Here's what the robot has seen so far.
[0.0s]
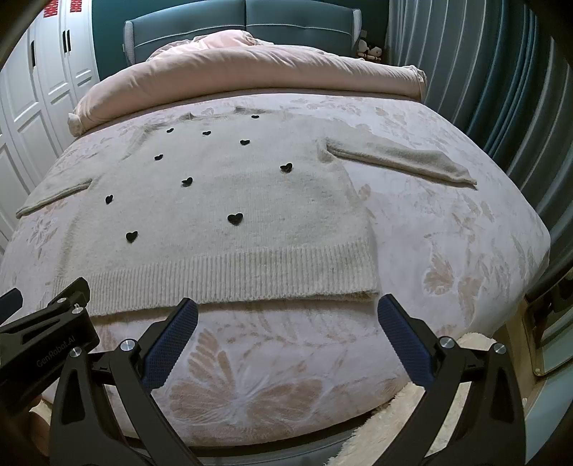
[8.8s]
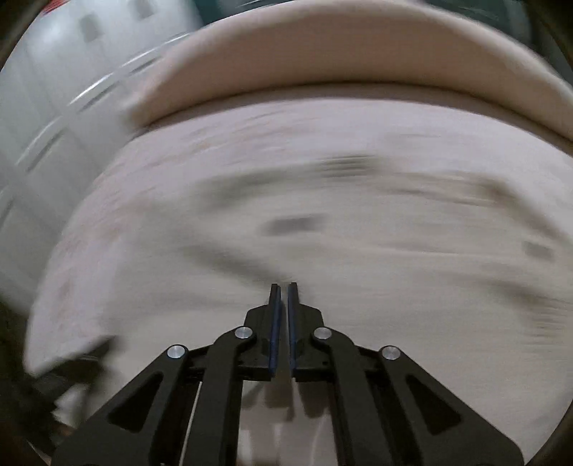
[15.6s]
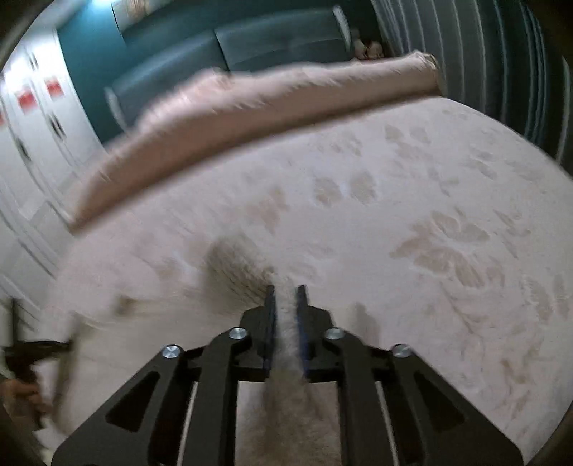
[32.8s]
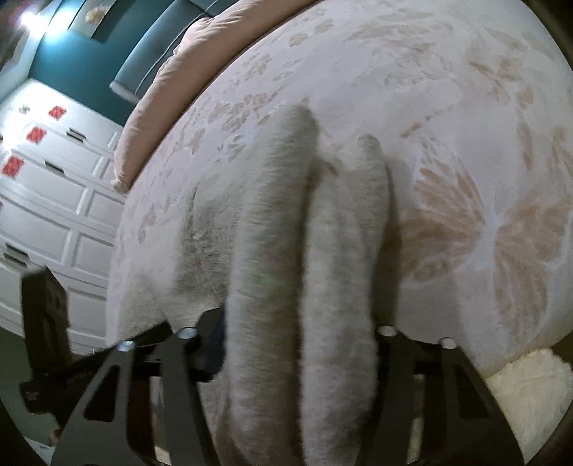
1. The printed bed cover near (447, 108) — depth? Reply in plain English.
As far as I can tell, the printed bed cover near (447, 108) is 10.9 centimeters from the camera.
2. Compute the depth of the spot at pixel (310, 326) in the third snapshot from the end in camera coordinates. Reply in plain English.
From the lens, the spot at pixel (310, 326) in the third snapshot from the end is about 8.5 centimeters away.
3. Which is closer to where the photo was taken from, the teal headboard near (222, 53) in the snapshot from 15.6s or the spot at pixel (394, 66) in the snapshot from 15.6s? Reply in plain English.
From the camera's viewpoint, the closer of the teal headboard near (222, 53) in the snapshot from 15.6s and the spot at pixel (394, 66) in the snapshot from 15.6s is the spot at pixel (394, 66) in the snapshot from 15.6s.
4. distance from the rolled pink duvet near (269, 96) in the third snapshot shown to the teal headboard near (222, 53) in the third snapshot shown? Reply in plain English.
As the crow flies, the rolled pink duvet near (269, 96) in the third snapshot shown to the teal headboard near (222, 53) in the third snapshot shown is 108.3 centimeters.
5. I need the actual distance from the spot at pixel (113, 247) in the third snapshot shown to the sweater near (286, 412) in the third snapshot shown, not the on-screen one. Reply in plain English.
The segment joining the spot at pixel (113, 247) in the third snapshot shown and the sweater near (286, 412) in the third snapshot shown has a length of 57.6 centimeters.
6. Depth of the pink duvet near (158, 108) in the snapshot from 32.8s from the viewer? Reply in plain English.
In camera coordinates, the pink duvet near (158, 108) in the snapshot from 32.8s has a depth of 64.3 centimeters.
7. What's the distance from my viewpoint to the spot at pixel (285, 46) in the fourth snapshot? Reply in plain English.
The z-distance from the camera to the spot at pixel (285, 46) in the fourth snapshot is 32.9 centimeters.
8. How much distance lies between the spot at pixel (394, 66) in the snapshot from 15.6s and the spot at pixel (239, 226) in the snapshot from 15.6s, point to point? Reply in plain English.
The 3D distance between the spot at pixel (394, 66) in the snapshot from 15.6s and the spot at pixel (239, 226) in the snapshot from 15.6s comes to 78.8 centimeters.
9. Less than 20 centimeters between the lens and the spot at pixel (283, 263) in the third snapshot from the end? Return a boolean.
true
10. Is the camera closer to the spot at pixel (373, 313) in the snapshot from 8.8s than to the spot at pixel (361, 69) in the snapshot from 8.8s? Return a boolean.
true
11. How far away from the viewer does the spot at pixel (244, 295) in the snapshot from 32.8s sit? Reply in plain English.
The depth of the spot at pixel (244, 295) in the snapshot from 32.8s is 7.6 centimeters.
